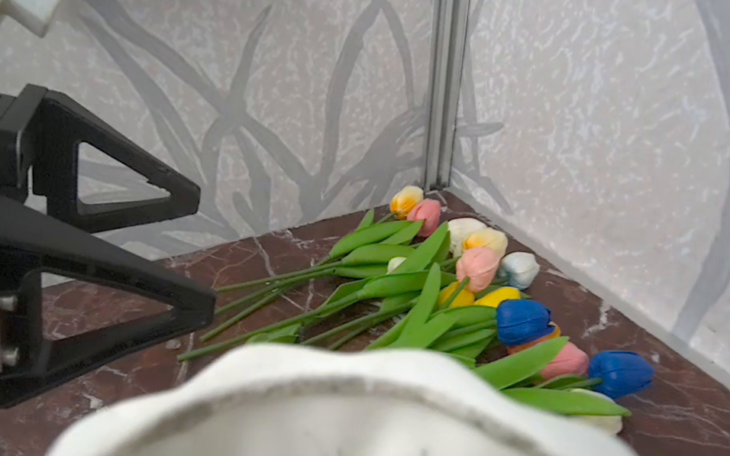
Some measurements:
Of the surface at (213,71) and the flowers at pixel (462,295), which sits deeper in the scene? Answer: My answer is the surface at (213,71).
How far away from the viewer does the surface at (409,287) sit, in mm? Answer: Depth: 493 mm.
Say how far the surface at (213,71) is from the flowers at pixel (462,295). Give it in mm. Answer: ~381 mm
Find the distance between the surface at (555,44) and the camera. Give it in mm. Answer: Depth: 597 mm.
